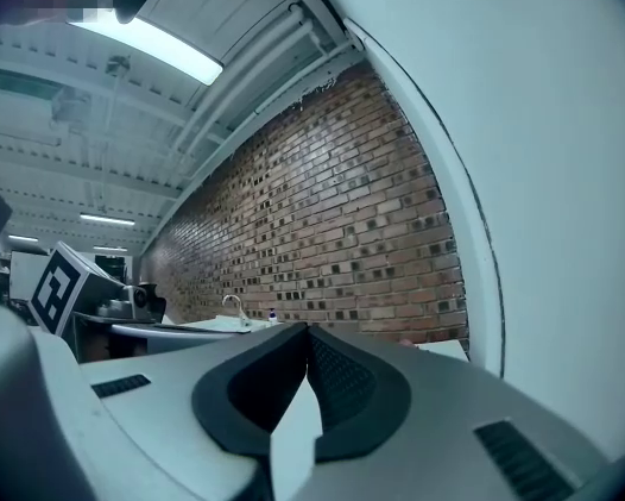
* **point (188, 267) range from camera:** 204cm
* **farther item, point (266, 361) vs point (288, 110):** Point (288, 110)
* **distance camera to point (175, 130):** 148cm
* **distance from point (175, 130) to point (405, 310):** 265cm
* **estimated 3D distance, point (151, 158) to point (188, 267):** 159cm
